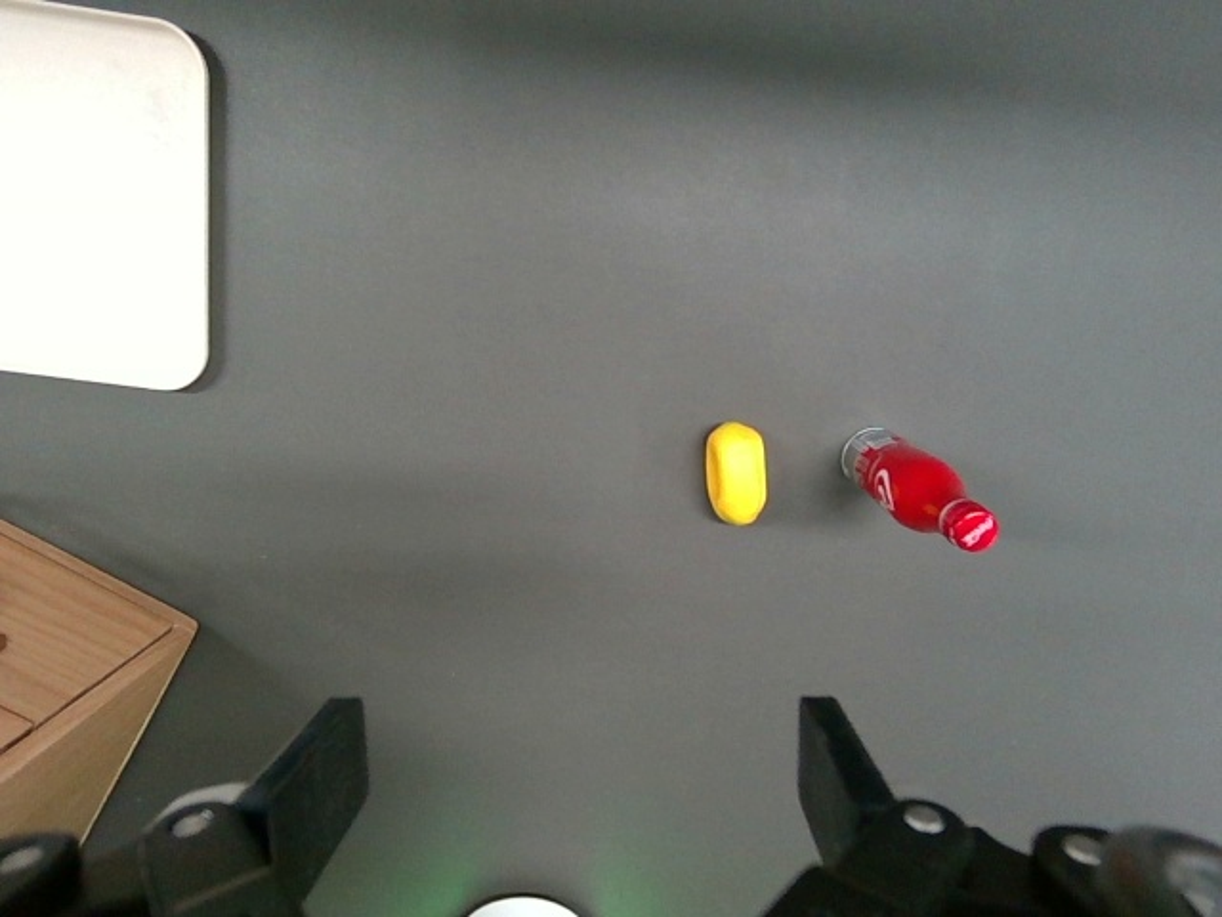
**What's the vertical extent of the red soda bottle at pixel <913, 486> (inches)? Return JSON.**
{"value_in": 7.1}

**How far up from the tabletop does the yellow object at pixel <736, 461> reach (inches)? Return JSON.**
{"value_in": 1.8}

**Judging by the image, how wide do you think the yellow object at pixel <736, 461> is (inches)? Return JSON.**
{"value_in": 1.8}

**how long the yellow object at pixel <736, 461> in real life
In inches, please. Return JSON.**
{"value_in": 3.0}

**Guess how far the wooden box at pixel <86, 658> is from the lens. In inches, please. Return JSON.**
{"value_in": 20.9}

